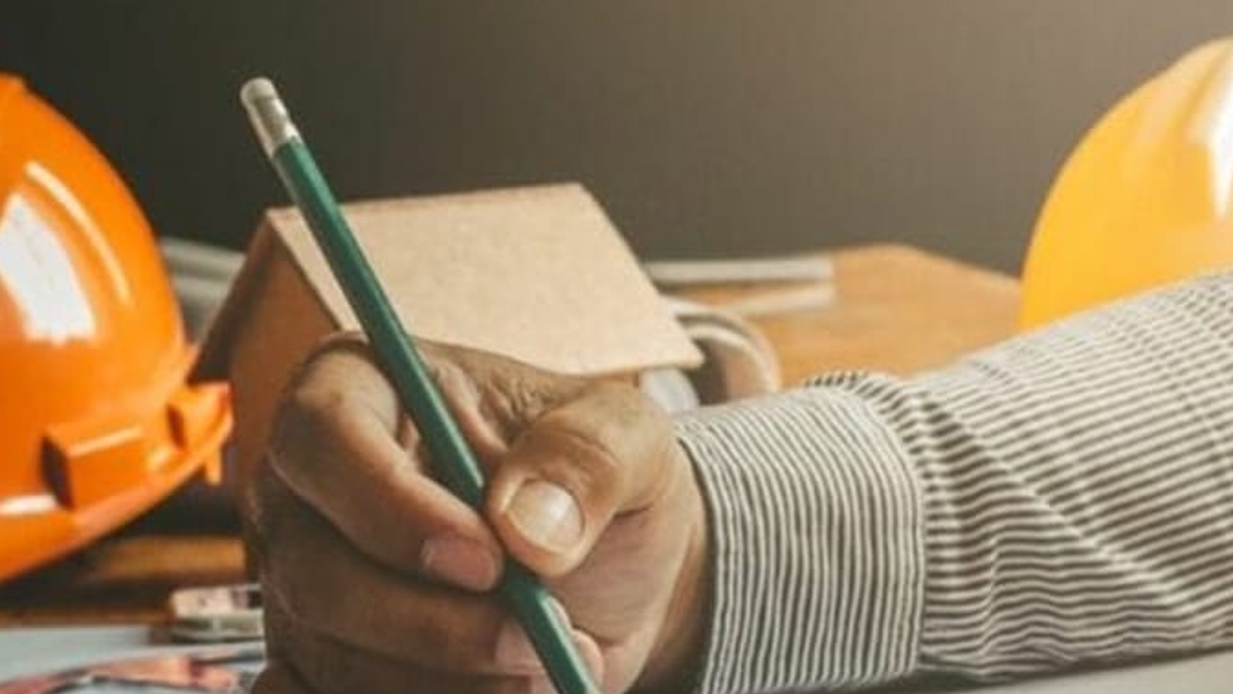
The span of the cardboard house model along its longest direction is 0.135 m.
